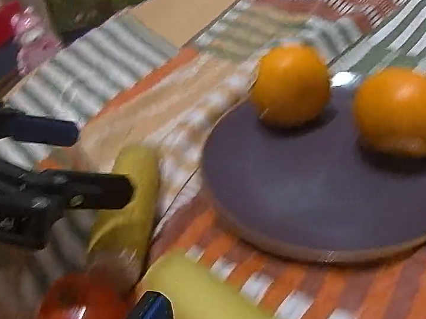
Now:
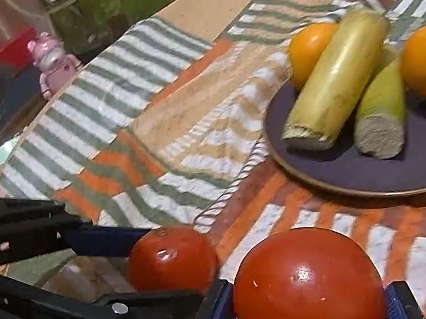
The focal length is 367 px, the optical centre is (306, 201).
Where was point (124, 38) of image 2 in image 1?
[94, 33]
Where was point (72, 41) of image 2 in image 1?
[59, 18]
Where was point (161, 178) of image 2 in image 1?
hidden
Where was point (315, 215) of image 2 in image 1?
[230, 269]
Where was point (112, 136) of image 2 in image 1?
hidden
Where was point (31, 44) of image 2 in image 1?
[15, 18]
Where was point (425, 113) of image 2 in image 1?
[375, 162]
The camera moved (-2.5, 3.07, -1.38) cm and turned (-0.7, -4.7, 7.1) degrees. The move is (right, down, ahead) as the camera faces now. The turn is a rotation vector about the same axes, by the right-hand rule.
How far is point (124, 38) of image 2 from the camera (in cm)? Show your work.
Same point in image 1: (94, 33)
Lens distortion: too large to triangulate
Depth by eye: about 39.6 cm
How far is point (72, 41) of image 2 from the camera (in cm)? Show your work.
Same point in image 1: (59, 18)
Lens distortion: too large to triangulate
Depth by eye: about 128.5 cm
